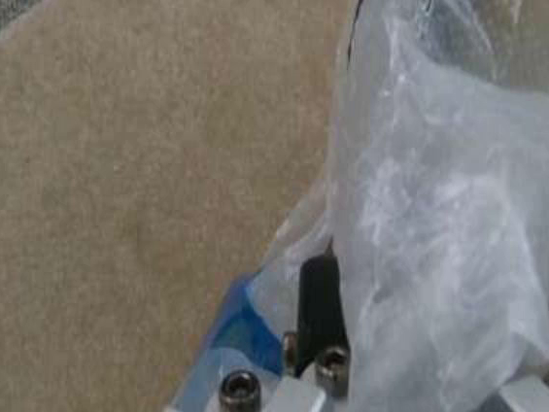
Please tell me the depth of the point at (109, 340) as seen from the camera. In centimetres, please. 36.4
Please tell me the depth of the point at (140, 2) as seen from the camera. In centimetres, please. 50.3
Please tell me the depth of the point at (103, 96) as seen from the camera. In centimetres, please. 44.9
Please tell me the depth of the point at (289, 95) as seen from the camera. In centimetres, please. 49.6
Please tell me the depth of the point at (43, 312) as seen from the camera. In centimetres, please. 36.3
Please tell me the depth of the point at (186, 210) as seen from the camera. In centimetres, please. 42.0
